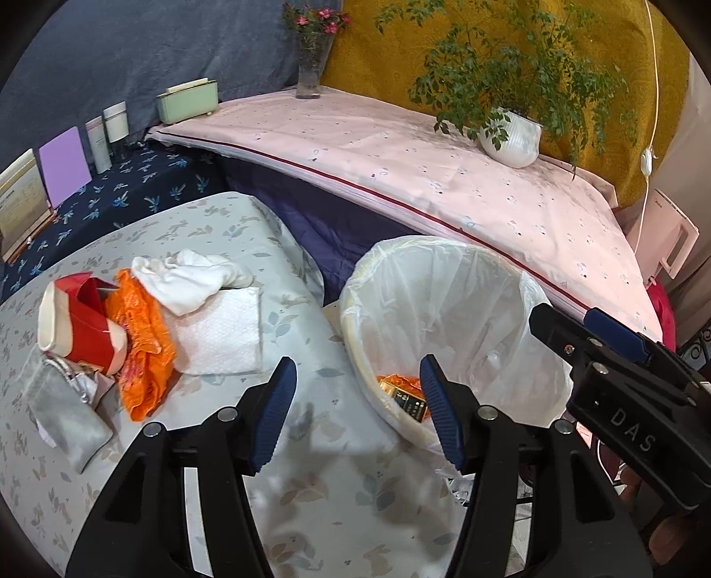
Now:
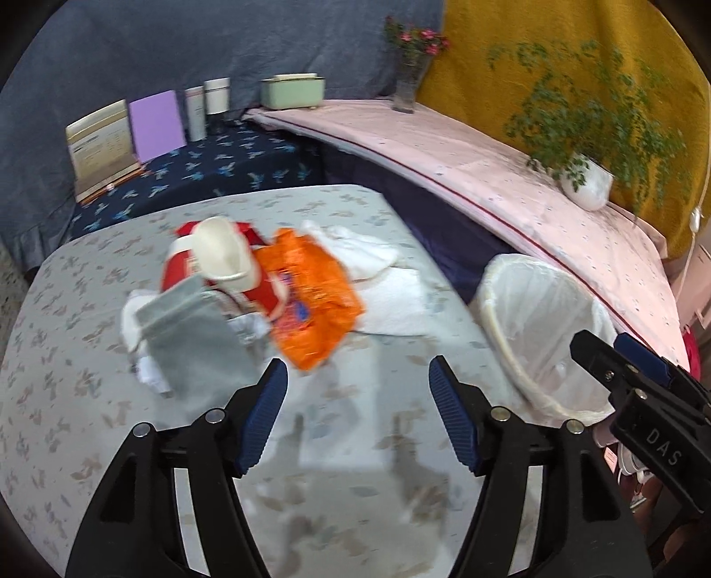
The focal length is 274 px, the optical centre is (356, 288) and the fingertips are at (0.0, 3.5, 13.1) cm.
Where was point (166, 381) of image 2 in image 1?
[52, 438]
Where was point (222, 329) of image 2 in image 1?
[66, 390]
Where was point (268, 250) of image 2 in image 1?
[118, 294]
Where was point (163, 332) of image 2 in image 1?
[35, 397]
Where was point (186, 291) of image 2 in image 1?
[34, 360]
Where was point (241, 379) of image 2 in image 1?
[94, 433]
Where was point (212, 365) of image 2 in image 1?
[73, 422]
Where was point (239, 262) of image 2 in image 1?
[51, 330]
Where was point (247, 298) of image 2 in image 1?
[71, 361]
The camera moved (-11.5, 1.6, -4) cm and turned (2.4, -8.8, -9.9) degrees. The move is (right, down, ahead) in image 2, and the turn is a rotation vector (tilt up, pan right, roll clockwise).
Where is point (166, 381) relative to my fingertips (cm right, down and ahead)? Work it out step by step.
Match in image 1: (52, 438)
Lens distortion: too large to triangulate
Estimated depth: about 16.0 cm
Right of the camera: about -14.2 cm
Down from the camera: about 7.0 cm
Offset = (right, down, depth) - fingertips = (-14.2, 7.0, 16.0) - (0.0, 3.5, 13.1) = (-14.2, 3.5, 2.9) cm
Would the fingertips close on that exact spot? no
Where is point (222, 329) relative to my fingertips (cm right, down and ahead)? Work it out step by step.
Match in image 1: (66, 390)
Lens distortion: too large to triangulate
Estimated depth: about 17.0 cm
Right of the camera: about -9.2 cm
Down from the camera: about 2.8 cm
Offset = (right, down, depth) - fingertips = (-9.2, 2.8, 17.0) - (0.0, 3.5, 13.1) = (-9.2, -0.7, 3.9) cm
Would the fingertips close on that exact spot? no
